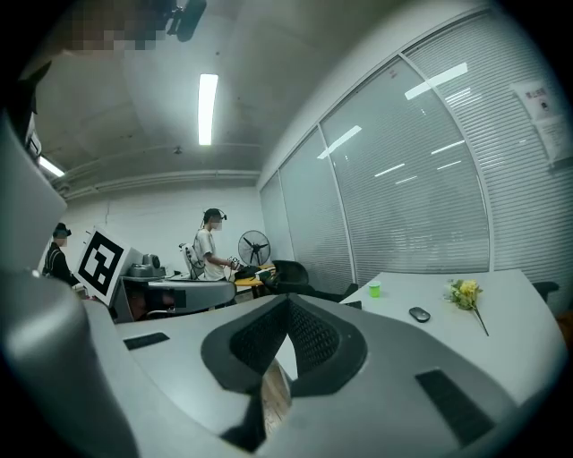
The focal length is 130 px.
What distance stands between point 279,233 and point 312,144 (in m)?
1.546

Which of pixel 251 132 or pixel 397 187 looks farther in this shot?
pixel 251 132

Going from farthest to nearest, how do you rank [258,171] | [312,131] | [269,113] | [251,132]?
[258,171]
[251,132]
[269,113]
[312,131]

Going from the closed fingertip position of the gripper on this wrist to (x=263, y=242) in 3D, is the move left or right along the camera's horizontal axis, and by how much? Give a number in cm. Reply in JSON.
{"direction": "left", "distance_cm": 48.2}

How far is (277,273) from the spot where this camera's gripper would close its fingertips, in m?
0.815

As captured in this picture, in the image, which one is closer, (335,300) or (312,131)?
(335,300)

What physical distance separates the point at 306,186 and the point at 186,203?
8.280 feet

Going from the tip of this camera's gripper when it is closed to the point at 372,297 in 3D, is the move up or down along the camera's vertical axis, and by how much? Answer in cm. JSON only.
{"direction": "down", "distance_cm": 33.1}

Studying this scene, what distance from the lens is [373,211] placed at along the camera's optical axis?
37.85 inches

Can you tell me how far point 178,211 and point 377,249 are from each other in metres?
3.347

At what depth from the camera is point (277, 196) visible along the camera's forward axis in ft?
7.678

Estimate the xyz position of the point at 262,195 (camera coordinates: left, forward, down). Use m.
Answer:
(0.571, 2.942, -0.718)

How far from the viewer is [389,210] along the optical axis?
0.848 meters

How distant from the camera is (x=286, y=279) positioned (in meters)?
0.867

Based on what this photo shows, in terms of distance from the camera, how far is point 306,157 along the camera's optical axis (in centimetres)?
156.4

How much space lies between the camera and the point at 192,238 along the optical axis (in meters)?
2.405

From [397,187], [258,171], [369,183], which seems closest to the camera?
[397,187]

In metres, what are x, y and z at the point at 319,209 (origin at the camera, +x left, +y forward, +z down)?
(-0.347, 1.499, -0.202)

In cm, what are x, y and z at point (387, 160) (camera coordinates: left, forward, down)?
(-71.6, 79.5, -48.7)

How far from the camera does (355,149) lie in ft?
3.262

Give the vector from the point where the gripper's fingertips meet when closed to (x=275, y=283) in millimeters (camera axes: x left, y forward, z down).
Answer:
(73, 684, 287)

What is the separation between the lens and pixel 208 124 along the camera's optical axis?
4.584 feet

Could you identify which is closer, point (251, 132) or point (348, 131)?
point (348, 131)

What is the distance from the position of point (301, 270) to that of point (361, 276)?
0.675 meters

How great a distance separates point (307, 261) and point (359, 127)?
5.330 ft

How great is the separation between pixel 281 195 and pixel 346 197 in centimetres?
124.9

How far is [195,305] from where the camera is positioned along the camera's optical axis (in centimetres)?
10.5
